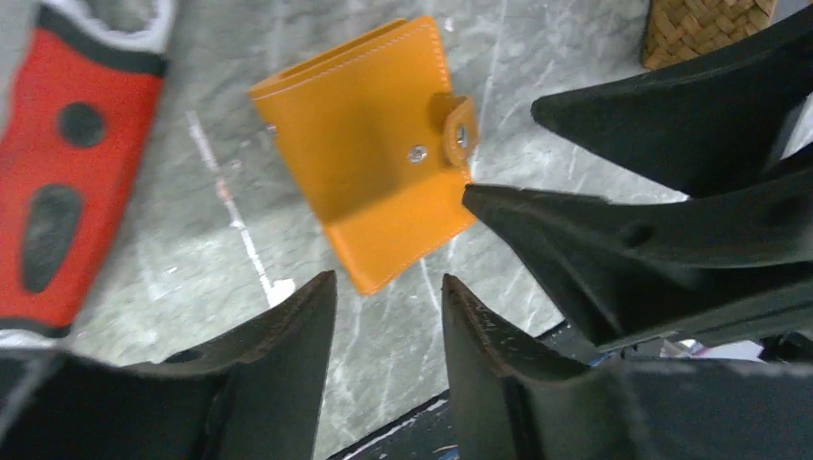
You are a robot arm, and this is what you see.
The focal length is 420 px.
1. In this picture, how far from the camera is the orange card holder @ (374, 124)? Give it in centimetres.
Depth: 16.7 centimetres.
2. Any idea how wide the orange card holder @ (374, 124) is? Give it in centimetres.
Roughly 7.9 centimetres.
